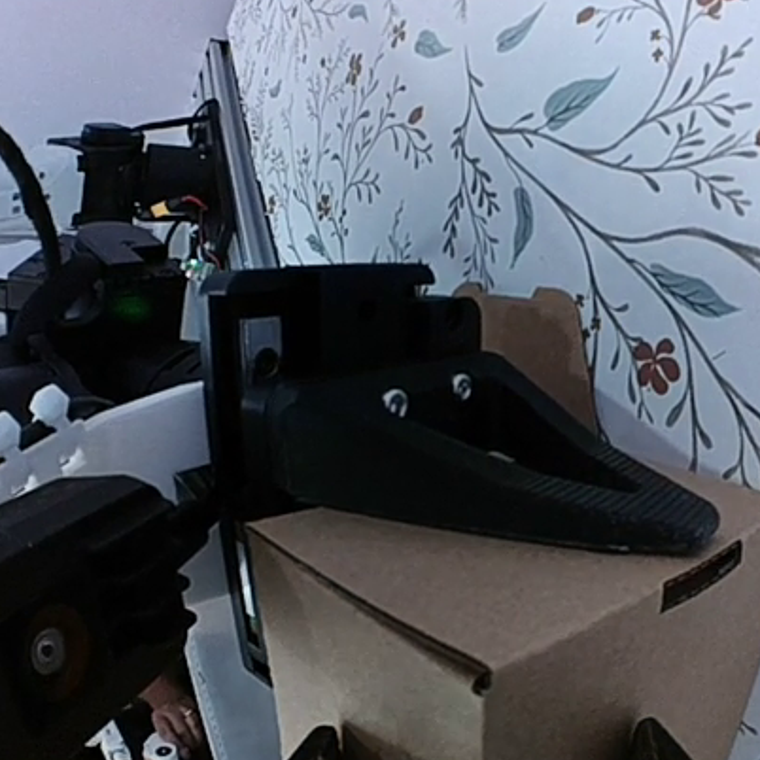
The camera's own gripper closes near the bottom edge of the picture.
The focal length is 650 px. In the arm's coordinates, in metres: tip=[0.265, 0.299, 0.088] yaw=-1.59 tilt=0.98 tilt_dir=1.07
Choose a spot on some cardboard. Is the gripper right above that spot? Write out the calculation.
Cardboard: pixel (484, 672)
Going straight down, the gripper lands at: (485, 754)
Error right in the image ≈ 0.021 m
Error up in the image ≈ 0.026 m
Image right, in the arm's axes = (cos(yaw), sin(yaw)) = (cos(-1.59), sin(-1.59)) = (-0.019, -1.000)
Image up, in the arm's axes = (-sin(yaw), cos(yaw)) = (1.000, -0.019)
Move = error right × image right + error up × image up = 0.021 × (-0.019, -1.000) + 0.026 × (1.000, -0.019) = (0.026, -0.021) m
Goal = tip + move = (0.265, 0.299) + (0.026, -0.021) = (0.291, 0.278) m
Length of the move = √(0.026² + (-0.021)²) = 0.033 m
Lined up (within 0.02 m)? 0.033 ≥ 0.02, so no
